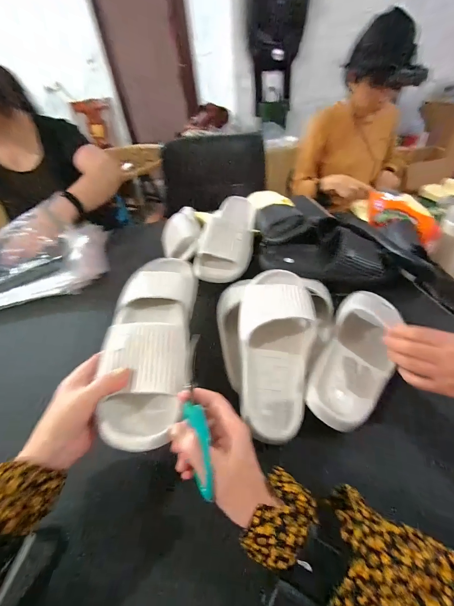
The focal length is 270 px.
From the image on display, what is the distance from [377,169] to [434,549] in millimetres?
1287

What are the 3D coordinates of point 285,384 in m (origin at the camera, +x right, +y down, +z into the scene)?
(0.085, 0.118, 0.396)

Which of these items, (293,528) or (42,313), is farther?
(42,313)

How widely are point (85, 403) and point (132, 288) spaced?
0.712 feet

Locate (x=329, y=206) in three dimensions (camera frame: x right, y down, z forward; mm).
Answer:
(412, -385, 1095)

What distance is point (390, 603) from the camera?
218 mm

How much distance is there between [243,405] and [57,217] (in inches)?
28.89

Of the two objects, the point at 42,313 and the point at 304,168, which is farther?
the point at 304,168

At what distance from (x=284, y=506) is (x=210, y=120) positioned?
8.931ft

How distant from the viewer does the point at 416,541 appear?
0.25m

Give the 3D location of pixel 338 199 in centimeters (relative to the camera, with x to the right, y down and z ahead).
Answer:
(42.9, -39.6, 105.3)

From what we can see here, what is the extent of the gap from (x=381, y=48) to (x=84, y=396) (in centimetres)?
127.8

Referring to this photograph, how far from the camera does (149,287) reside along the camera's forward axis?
0.48m

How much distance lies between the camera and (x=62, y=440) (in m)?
0.29

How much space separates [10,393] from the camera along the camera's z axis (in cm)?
79.7

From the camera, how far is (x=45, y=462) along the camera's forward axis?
0.907 ft

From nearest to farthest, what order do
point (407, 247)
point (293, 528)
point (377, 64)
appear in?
1. point (293, 528)
2. point (407, 247)
3. point (377, 64)

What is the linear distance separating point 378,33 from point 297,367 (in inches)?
44.86

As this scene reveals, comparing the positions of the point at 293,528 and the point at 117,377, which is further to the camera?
the point at 117,377

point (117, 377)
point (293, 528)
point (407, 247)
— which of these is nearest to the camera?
point (293, 528)

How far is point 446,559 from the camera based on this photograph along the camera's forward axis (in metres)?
0.23

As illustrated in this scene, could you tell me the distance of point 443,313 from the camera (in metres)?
0.54

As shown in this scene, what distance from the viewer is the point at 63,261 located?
2.492ft
